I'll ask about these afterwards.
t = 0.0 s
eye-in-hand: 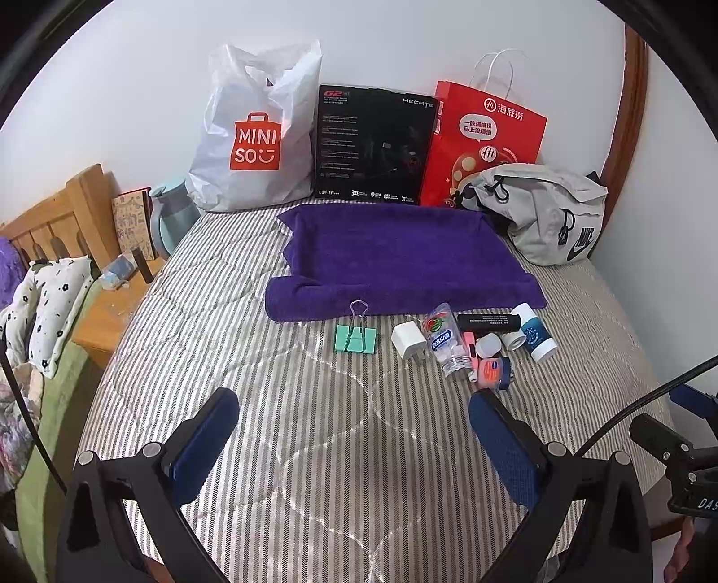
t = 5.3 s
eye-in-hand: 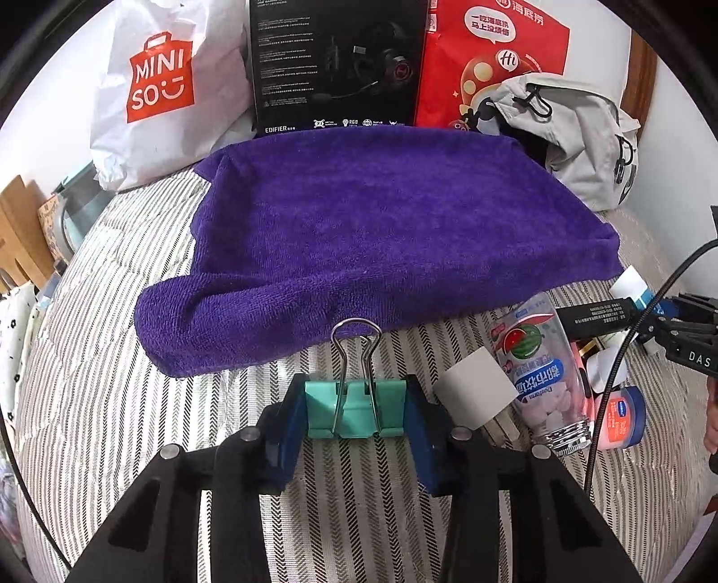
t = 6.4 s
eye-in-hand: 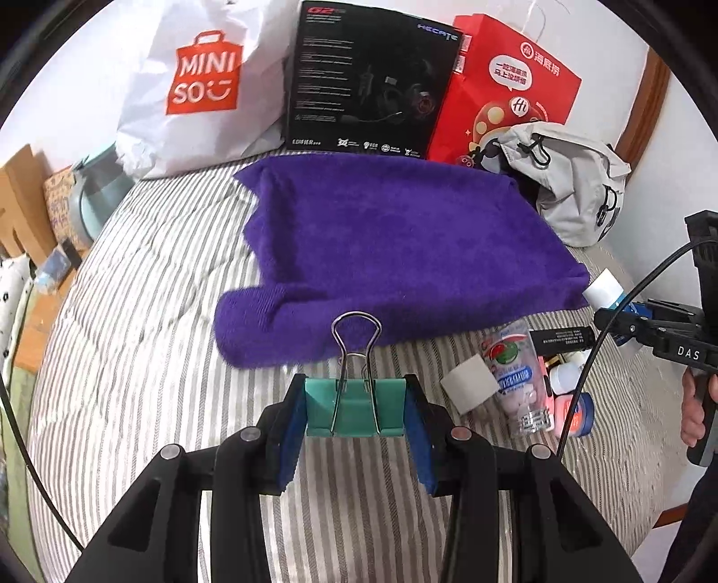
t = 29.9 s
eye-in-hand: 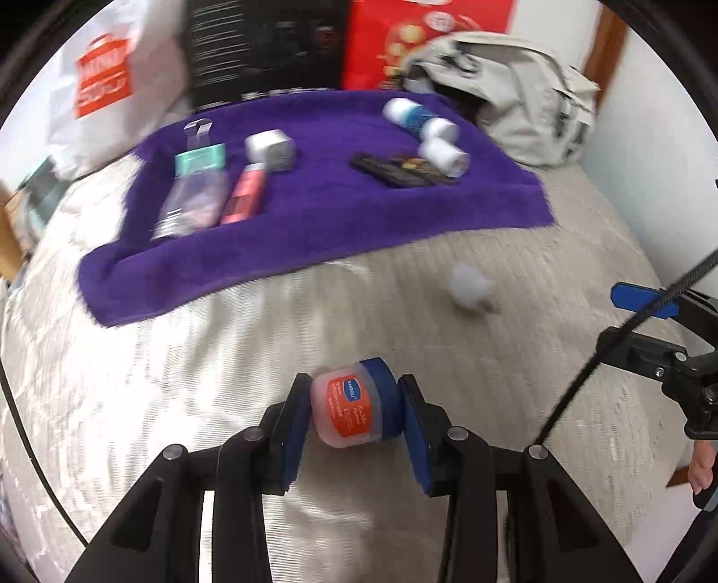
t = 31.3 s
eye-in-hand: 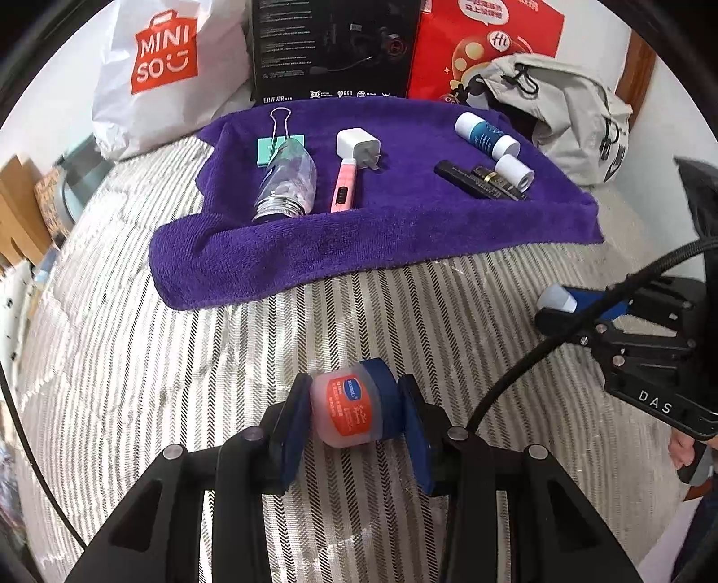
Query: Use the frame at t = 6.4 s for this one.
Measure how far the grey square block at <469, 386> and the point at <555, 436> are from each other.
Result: 10.4cm
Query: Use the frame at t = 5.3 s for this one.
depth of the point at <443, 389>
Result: 11.1cm
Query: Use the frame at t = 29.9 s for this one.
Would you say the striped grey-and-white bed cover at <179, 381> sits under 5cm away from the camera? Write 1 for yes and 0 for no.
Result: 0
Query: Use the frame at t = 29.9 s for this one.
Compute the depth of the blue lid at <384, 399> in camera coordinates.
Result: 10.4cm
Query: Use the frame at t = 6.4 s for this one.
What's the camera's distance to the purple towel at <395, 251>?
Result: 23.9cm
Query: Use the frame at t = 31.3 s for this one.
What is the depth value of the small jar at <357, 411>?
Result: 10.2cm
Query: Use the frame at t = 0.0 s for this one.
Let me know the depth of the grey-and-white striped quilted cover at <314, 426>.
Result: 22.8cm
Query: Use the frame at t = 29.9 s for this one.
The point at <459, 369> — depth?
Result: 14.3cm
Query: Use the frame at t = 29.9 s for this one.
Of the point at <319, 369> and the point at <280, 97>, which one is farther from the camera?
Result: the point at <280, 97>
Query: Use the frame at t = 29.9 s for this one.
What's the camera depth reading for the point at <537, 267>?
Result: 19.0cm
